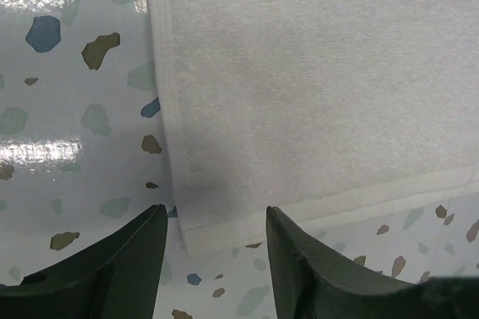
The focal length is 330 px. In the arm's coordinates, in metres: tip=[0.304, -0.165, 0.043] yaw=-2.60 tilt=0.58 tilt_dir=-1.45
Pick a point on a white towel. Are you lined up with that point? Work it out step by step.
White towel: at (327, 82)
Going straight down, the gripper lands at: (202, 186)
Error right in the image ≈ 0.070 m
Error up in the image ≈ 0.054 m
Image right, in the arm's axes = (cos(yaw), sin(yaw)) = (cos(-2.60), sin(-2.60)) = (-0.857, -0.516)
Image up, in the arm's axes = (-sin(yaw), cos(yaw)) = (0.516, -0.857)
Move = error right × image right + error up × image up = 0.070 × (-0.857, -0.516) + 0.054 × (0.516, -0.857) = (-0.032, -0.082) m
Goal = tip + move = (0.304, -0.165) + (-0.032, -0.082) = (0.272, -0.247) m
Length of the move = √((-0.032)² + (-0.082)²) = 0.088 m
Lined up (within 0.02 m)? 0.088 ≥ 0.02, so no
